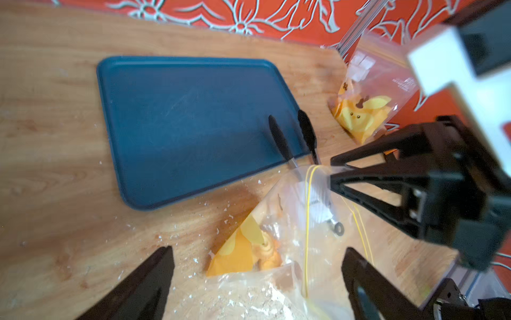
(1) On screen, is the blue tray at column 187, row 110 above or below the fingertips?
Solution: Above.
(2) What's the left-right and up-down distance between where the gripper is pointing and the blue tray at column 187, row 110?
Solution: 0.133 metres to the left, 0.006 metres up.
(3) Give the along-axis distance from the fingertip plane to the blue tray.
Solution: 0.270 metres.
